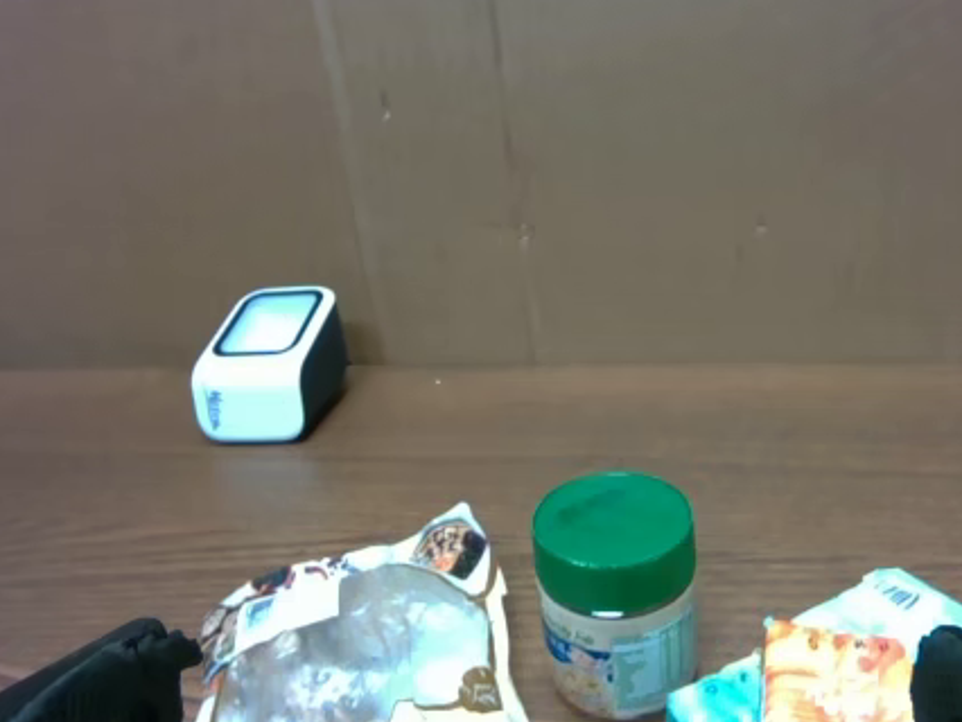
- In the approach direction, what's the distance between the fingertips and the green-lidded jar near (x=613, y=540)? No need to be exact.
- approximately 16cm
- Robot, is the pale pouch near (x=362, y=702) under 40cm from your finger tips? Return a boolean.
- true
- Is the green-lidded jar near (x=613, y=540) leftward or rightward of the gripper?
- right
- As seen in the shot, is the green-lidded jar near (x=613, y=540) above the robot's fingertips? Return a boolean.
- true
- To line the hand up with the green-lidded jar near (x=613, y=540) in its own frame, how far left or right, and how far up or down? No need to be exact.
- right by 2cm, down by 10cm
